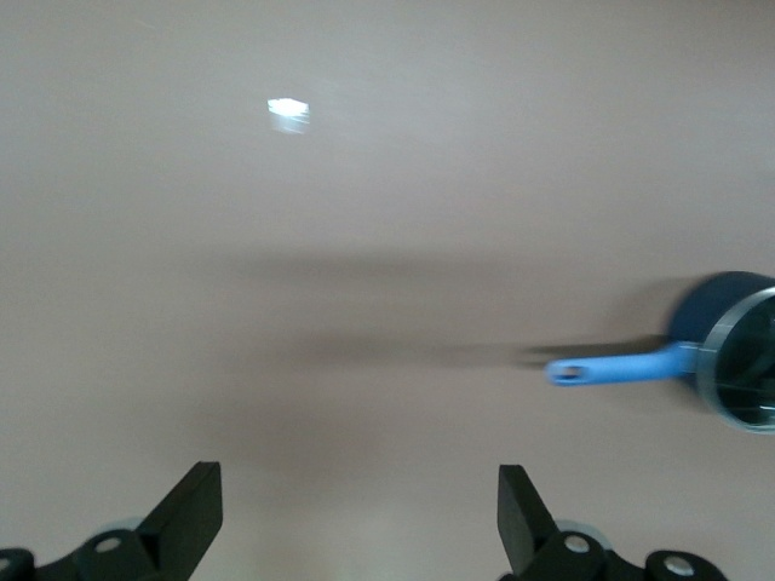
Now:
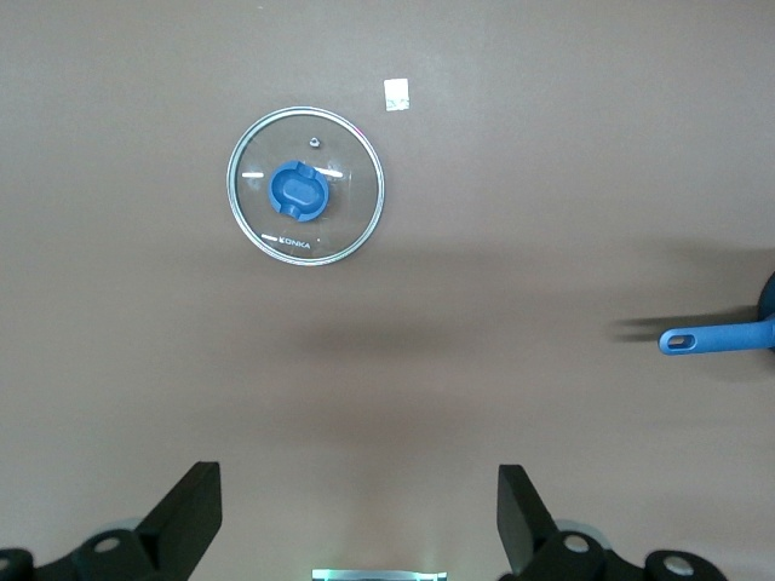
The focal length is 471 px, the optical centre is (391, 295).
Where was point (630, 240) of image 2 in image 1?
[527, 266]
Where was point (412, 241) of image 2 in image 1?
[304, 263]
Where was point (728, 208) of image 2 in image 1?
[623, 237]
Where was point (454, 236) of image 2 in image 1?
[348, 259]
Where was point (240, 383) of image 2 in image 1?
[129, 404]
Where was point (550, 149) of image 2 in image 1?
[443, 173]
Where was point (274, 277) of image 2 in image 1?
[162, 296]
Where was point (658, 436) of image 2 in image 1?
[562, 464]
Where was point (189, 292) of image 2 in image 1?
[72, 309]
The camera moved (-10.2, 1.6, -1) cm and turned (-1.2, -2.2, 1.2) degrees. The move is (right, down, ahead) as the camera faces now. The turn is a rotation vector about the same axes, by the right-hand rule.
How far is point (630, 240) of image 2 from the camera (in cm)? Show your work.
Match in image 1: (527, 266)
Lens distortion: small
Corrected for the turn = (527, 266) rotated by (1.2, 2.2, -1.2) degrees = (546, 253)
Disparity in x = 546 − 630 = -84 px
Pixels from centre = 546 − 391 = 155 px
Depth = (focal length × move right − pixels from centre × move ahead) / disparity = (471 × (-10.2) − 155 × (-1)) / (-84) = (-4804.2 − (-155)) / (-84) = -4649.2 / (-84) = 55.3 cm
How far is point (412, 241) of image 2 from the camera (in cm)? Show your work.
Match in image 1: (304, 263)
Lens distortion: small
Corrected for the turn = (304, 263) rotated by (1.2, 2.2, -1.2) degrees = (322, 255)
Disparity in x = 322 − 412 = -90 px
Pixels from centre = 322 − 391 = -69 px
Depth = (focal length × move right − pixels from centre × move ahead) / disparity = (471 × (-10.2) − (-69) × (-1)) / (-90) = (-4804.2 − 69) / (-90) = -4873.2 / (-90) = 54.1 cm
